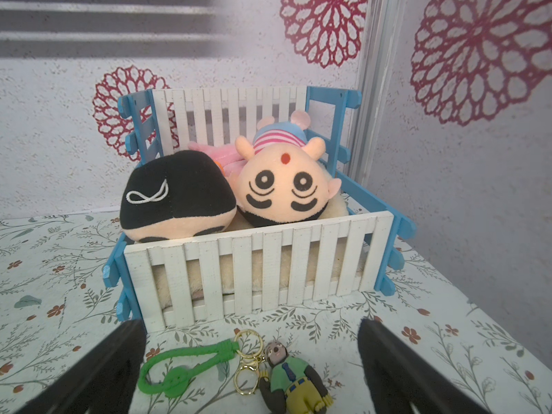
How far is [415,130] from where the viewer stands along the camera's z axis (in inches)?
14.94

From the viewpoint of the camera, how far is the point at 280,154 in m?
0.271

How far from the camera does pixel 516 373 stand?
24.0 cm

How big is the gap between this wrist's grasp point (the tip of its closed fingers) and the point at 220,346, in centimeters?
16.6

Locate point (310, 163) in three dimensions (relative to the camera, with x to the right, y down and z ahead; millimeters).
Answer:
(39, -49, 277)

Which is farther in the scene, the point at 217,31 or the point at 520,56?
the point at 217,31

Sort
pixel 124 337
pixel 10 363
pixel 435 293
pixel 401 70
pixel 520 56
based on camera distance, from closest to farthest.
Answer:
pixel 124 337
pixel 10 363
pixel 520 56
pixel 435 293
pixel 401 70

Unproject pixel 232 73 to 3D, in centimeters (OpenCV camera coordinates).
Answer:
(-9.1, -25.6, 46.4)

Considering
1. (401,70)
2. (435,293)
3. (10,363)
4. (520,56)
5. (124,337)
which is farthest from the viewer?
(401,70)

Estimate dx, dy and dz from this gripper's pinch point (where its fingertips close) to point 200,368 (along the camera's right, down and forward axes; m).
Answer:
(-0.061, 0.092, 0.117)

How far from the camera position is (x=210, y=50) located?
435 mm

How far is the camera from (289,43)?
1.536 feet

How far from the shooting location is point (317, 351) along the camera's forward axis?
242 mm

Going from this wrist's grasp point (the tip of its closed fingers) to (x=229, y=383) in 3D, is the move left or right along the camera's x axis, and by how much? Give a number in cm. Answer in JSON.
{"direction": "left", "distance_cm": 3.3}

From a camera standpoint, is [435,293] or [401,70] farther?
[401,70]

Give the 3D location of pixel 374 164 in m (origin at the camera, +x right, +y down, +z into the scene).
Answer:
(0.188, -0.078, 0.472)

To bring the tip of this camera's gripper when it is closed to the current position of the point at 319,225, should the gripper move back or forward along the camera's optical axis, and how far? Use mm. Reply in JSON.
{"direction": "forward", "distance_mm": 149}

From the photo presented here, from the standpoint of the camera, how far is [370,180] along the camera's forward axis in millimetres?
489

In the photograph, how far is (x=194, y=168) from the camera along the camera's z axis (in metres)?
0.219

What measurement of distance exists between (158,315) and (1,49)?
50.3cm

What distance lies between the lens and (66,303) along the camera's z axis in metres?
0.264

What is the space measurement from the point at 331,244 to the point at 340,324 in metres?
0.085

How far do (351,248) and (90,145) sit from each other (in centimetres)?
52.5

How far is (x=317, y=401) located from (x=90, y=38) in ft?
1.906

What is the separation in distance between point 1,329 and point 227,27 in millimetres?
535

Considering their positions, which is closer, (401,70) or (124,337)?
(124,337)

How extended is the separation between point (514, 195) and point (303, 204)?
0.709 ft
